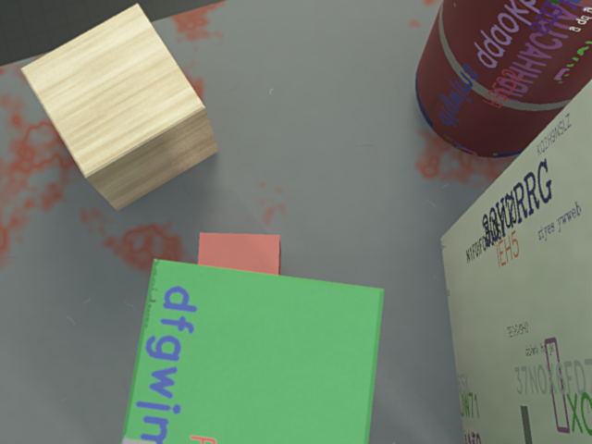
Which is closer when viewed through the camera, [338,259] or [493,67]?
[493,67]

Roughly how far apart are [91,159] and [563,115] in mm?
168

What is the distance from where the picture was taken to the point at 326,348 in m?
0.127

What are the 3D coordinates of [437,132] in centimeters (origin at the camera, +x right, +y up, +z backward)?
(6.1, 3.9, -31.5)

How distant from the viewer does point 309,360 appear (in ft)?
0.416

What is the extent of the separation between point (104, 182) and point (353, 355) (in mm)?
178

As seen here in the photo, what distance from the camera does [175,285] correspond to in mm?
130

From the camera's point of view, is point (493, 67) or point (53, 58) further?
point (53, 58)

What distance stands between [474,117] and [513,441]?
0.122 m

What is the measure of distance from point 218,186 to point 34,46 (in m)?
0.912

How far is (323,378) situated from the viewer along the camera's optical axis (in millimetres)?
126

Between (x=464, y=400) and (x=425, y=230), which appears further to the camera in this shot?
(x=425, y=230)

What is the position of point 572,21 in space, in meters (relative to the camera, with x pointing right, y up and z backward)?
(0.077, 0.056, -0.202)

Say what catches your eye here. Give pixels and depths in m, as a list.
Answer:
- cube (123, 107): 0.271 m

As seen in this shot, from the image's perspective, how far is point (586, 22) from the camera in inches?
7.89

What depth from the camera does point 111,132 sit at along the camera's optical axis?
0.882ft

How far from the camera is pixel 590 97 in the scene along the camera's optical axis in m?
0.155

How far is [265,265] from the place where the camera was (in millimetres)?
278
